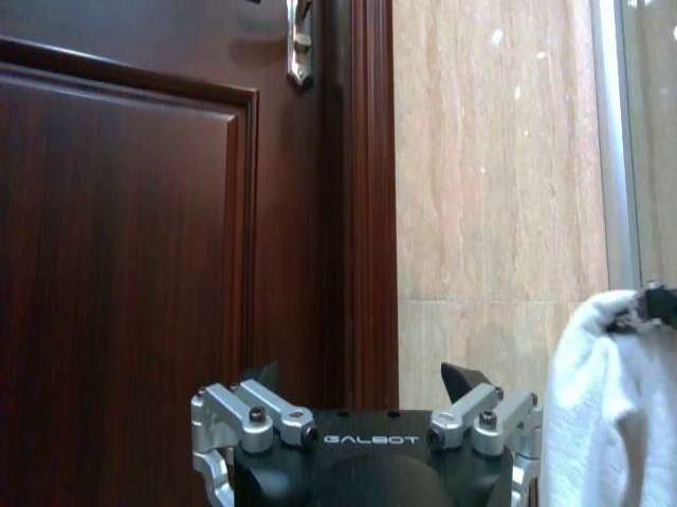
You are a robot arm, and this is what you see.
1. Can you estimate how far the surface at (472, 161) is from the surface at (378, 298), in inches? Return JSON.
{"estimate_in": 10.3}
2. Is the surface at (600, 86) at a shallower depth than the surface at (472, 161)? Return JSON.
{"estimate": false}
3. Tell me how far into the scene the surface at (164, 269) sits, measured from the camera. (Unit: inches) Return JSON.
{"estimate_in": 19.9}
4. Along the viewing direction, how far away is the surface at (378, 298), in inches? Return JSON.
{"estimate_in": 19.3}
